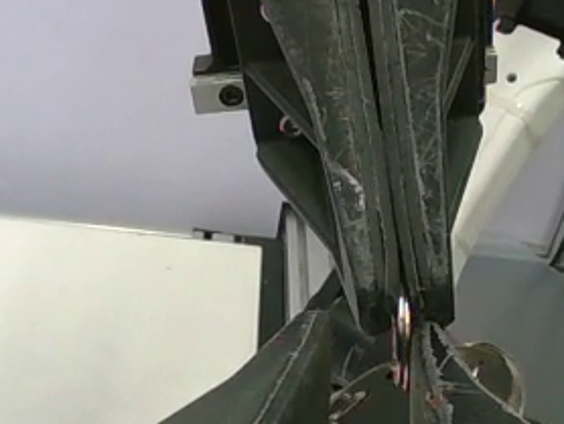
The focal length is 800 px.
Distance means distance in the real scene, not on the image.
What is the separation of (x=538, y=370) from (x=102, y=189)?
1.482 ft

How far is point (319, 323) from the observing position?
137 mm

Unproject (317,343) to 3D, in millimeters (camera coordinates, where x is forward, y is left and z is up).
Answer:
(127, -6, -21)

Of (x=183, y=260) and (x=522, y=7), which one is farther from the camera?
(x=183, y=260)

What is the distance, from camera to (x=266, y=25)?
183 millimetres

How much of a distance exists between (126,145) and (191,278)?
0.503ft

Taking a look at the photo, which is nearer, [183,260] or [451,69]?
[451,69]

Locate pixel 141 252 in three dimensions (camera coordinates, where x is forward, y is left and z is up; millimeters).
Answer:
(749, 126, -37)

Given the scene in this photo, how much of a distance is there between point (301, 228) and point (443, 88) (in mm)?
666

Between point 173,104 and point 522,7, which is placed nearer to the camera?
point 522,7

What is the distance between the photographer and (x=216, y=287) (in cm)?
72.2

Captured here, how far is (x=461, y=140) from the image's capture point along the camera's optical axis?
188 mm

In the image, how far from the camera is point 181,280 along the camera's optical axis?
722 mm

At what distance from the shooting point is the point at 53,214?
0.83 m

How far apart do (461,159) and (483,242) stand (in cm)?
67.3

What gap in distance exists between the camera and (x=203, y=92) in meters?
0.21

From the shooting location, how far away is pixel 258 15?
0.18 metres

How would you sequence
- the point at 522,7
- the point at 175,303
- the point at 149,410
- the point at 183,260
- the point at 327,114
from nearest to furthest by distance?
the point at 327,114 → the point at 522,7 → the point at 149,410 → the point at 175,303 → the point at 183,260

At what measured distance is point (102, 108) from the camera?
0.77 m

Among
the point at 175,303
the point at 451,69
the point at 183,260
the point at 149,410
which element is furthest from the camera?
the point at 183,260

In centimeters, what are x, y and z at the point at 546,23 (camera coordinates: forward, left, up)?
(49.5, -16.8, 12.0)

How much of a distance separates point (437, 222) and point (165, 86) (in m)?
0.64

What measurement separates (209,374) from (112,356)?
0.247ft
